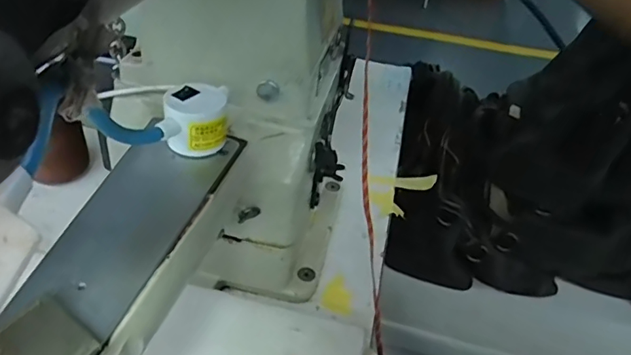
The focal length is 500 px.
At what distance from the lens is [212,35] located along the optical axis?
1.035 ft

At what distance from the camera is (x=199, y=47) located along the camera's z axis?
321 millimetres

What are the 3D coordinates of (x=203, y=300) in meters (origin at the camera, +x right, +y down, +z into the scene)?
(-0.085, 0.093, 0.379)

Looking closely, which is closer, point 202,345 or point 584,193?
point 202,345

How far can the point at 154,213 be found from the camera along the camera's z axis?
268mm

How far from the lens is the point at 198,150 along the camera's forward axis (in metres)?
0.299

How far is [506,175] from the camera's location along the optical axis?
0.641m

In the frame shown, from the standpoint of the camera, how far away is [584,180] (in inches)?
23.36

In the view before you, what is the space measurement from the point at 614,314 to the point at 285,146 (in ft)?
2.025

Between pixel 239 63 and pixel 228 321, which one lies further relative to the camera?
pixel 228 321

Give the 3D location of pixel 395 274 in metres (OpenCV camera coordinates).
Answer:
(0.116, 0.140, 0.726)

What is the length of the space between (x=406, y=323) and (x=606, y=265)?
0.871 feet

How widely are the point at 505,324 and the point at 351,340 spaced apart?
37.8 centimetres

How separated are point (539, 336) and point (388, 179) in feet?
1.031

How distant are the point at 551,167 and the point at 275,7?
45.0 centimetres

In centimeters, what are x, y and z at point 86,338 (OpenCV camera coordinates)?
(-8.4, 5.9, 18.5)

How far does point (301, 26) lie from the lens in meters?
0.299

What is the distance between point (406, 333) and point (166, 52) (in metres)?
0.492

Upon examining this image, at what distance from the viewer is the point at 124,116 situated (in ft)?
1.157

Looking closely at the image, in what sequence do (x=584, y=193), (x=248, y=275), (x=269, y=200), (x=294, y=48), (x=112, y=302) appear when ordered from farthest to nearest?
(x=584, y=193), (x=248, y=275), (x=269, y=200), (x=294, y=48), (x=112, y=302)

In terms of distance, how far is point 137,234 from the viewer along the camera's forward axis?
10.03 inches

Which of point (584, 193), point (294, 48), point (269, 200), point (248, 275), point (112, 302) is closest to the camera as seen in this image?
point (112, 302)

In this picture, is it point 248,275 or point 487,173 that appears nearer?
point 248,275
